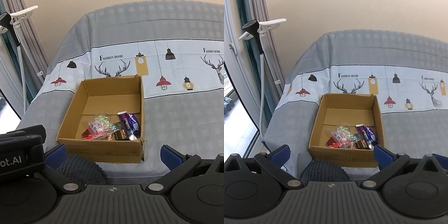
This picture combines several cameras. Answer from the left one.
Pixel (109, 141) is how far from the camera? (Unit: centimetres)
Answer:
42.3 centimetres.
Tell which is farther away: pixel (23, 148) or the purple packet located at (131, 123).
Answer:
The purple packet located at (131, 123).
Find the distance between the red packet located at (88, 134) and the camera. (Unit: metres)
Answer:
0.546 metres.
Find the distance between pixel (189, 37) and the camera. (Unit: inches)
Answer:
26.3 inches.
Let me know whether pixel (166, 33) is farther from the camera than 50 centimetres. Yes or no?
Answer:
Yes.
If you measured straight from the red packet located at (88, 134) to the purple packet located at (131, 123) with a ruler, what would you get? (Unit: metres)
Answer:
0.170 metres.
